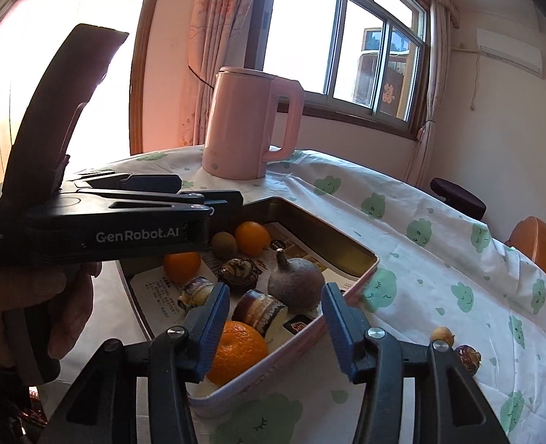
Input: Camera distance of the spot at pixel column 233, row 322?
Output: Somewhere near 136 millimetres.
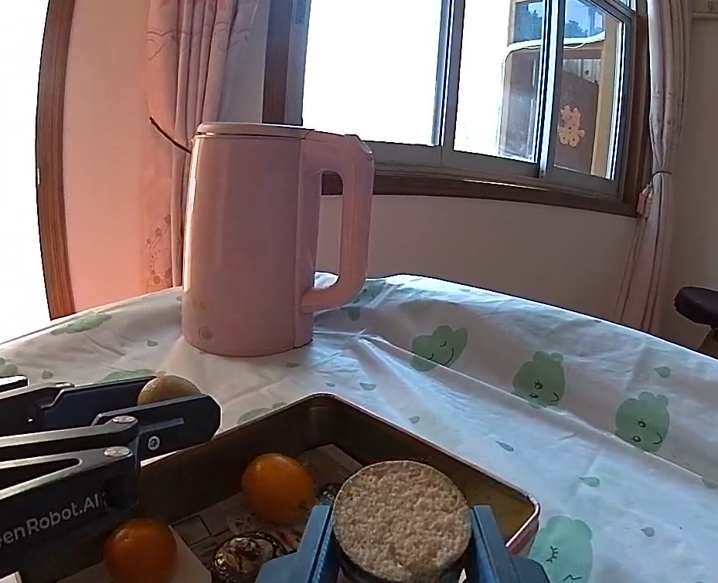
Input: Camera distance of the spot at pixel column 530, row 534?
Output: Somewhere near 171 millimetres.
